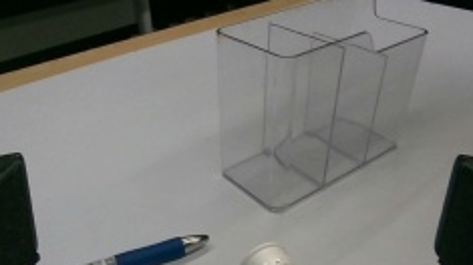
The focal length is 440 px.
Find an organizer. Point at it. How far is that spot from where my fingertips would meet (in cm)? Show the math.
Where the fingertips would meet: at (222, 172), depth ≈ 10.8 cm
Organizer: at (317, 61), depth ≈ 22.5 cm
Ahead = object depth − fingertip depth = 22.5 − 10.8 = 11.7 cm
Right of the fingertips ≈ 5.4 cm
Down from the fingertips ≈ -6.3 cm
Straight-line distance = √(ahead² + right² + down²) = √(11.7² + 5.4² + (-6.3)²) = 14.3 cm
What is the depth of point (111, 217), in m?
0.285
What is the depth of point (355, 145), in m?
0.292
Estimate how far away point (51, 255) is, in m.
0.261
